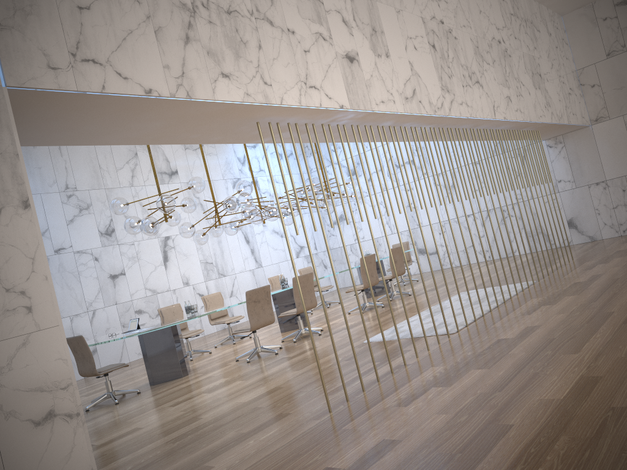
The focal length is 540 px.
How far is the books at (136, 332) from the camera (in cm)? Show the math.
Endpoints: (122, 335), (150, 328)
Physical size ≈ 39.7 cm
Apparent size = sqrt((150 - 122)^2 + (335 - 328)^2) = 29 px
Depth = focal length * physical size / apparent size = 540 * 39.7 / 29 = 739.2 cm
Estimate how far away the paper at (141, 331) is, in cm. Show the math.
Endpoints: (126, 331), (155, 330)
Physical size ≈ 39.0 cm
Apparent size = sqrt((155 - 126)^2 + (331 - 330)^2) = 29 px
Depth = focal length * physical size / apparent size = 540 * 39.0 / 29 = 726.2 cm
